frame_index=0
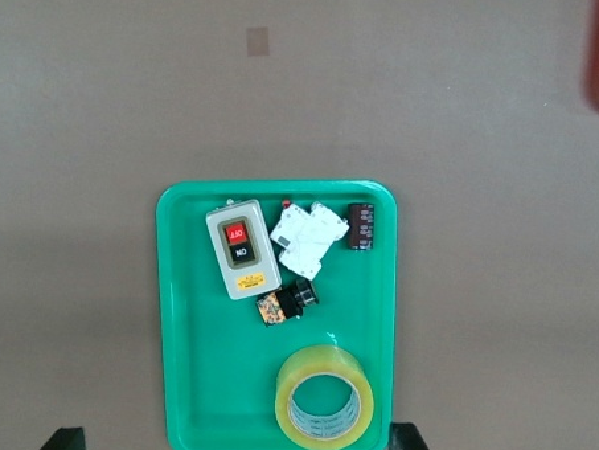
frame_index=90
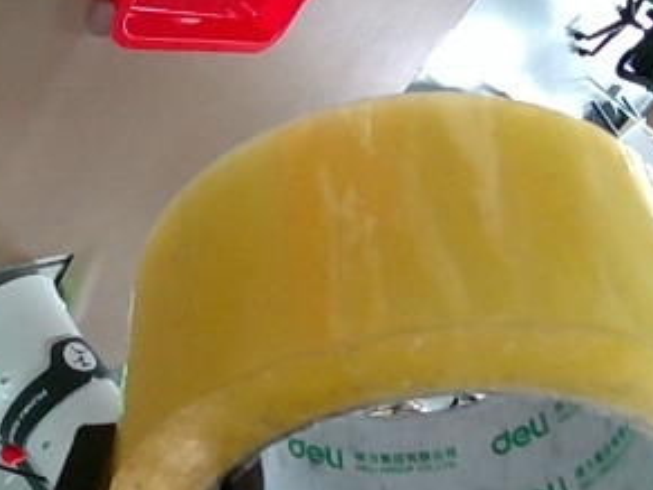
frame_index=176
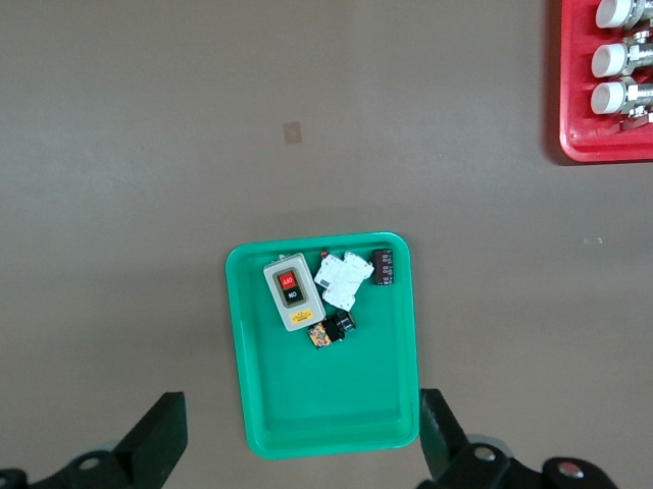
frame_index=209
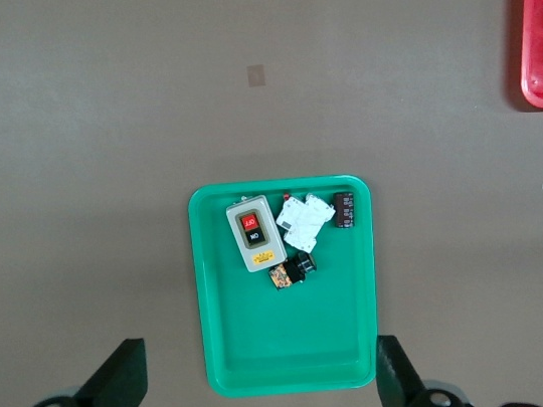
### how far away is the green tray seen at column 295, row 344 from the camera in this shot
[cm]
62.1 cm

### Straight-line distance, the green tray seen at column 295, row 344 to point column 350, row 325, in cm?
9.3 cm

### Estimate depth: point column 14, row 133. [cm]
58.7 cm

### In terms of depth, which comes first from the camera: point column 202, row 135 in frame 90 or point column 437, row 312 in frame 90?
Point column 437, row 312 in frame 90

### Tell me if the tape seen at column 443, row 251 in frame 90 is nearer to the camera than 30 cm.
Yep

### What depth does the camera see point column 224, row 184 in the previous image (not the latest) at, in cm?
57.6 cm

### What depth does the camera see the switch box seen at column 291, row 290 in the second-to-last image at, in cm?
54.5 cm

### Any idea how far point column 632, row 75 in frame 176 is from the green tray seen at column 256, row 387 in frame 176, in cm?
70.9 cm

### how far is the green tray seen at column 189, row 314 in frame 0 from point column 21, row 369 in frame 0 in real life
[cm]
22.1 cm

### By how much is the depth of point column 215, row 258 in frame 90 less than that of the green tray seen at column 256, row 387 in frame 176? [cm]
46.8 cm

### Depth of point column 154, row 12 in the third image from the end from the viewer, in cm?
77.4 cm

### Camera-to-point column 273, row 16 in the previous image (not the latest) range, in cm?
54.8 cm

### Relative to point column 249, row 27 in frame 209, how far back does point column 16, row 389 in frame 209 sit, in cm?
9.8 cm

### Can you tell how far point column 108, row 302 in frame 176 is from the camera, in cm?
59.6 cm

